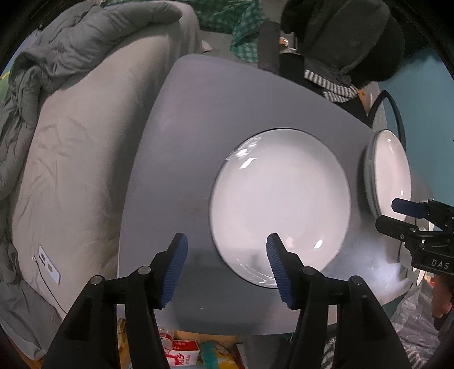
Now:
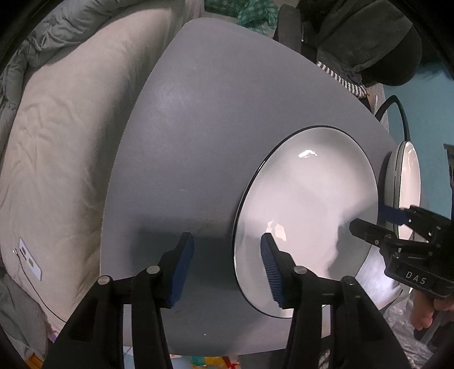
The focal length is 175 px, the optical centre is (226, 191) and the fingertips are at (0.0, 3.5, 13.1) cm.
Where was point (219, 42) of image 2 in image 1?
[204, 74]
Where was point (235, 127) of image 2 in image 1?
[217, 138]
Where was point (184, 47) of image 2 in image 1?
[176, 81]
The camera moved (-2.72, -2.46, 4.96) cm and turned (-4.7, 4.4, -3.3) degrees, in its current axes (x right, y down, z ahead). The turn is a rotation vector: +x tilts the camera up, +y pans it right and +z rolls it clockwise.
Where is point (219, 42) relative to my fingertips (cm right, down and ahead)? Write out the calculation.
Same point in image 1: (204, 74)
Lens distortion: too large to triangulate
Depth by eye ≈ 12.3 cm
Right of the camera ≈ -0.6 cm
Down from the camera ≈ -14.3 cm
From the fingertips = (right, down, depth) - fingertips = (-0.6, -14.3, 12.3) - (0.0, 3.5, 13.1) = (-0.6, -17.8, -0.8) cm
Between the fingers? no
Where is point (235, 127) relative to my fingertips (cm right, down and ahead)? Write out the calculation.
Same point in image 1: (217, 138)
Lens distortion: small
Corrected for the turn = (217, 138) rotated by (4.7, -4.4, 3.3) degrees = (207, 121)
Shift in x = 207 - 235 = -28 px
Pixels from centre = 207 - 226 = -19 px
Depth = (focal length · move right - pixels from centre · move ahead) / shift = (175 · (-2.72) - (-19) · 4.96) / (-28) = (-476 - (-94.24)) / (-28) = -381.76 / (-28) = 13.6 cm
Right of the camera ≈ 0.7 cm
Down from the camera ≈ -5.2 cm
From the fingertips = (right, down, depth) - fingertips = (0.7, -5.2, 13.6) - (0.0, 3.5, 13.1) = (0.7, -8.7, 0.5) cm
Between the fingers? no
